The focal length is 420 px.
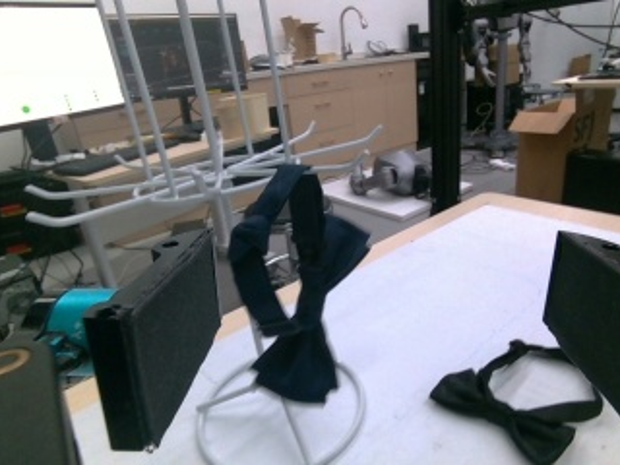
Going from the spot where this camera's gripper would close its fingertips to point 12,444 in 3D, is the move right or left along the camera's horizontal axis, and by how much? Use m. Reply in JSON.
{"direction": "left", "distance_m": 0.051}

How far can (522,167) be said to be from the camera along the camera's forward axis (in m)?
2.213

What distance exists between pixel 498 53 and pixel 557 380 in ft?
12.060

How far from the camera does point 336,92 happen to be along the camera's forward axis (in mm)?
3019

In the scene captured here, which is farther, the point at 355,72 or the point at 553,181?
the point at 355,72

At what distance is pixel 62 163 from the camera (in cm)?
142.9

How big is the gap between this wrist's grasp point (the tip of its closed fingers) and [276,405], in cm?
28.0

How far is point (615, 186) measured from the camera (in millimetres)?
1847

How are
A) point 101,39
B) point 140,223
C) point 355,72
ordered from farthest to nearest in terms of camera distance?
1. point 355,72
2. point 140,223
3. point 101,39

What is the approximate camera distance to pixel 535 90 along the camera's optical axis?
358.7cm

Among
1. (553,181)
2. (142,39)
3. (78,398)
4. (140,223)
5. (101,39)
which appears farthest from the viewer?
(553,181)

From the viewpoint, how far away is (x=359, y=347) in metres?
0.404

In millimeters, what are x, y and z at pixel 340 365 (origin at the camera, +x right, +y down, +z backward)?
(28, 121, -381)

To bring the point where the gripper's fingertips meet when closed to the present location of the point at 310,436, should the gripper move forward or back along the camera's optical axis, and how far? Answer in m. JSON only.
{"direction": "forward", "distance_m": 0.206}

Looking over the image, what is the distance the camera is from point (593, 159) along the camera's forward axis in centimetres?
189.3

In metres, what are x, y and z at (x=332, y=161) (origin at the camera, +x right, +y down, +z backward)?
(0.173, -0.533, -3.162)

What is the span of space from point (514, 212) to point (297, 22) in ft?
9.152

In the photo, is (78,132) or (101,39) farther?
(78,132)

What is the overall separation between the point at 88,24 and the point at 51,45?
152 millimetres

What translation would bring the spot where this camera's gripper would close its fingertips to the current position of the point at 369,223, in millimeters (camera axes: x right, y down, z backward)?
(311, -54, -2194)

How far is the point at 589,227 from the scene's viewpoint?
0.579 meters

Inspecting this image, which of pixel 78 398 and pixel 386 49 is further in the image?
pixel 386 49

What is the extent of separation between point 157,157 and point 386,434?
132.9 centimetres

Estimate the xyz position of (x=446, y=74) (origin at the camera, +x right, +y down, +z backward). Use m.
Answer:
(0.461, -0.533, -1.380)

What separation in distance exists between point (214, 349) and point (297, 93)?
2622 mm

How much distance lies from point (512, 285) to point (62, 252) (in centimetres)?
261.6

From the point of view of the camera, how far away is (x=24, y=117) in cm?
139.5
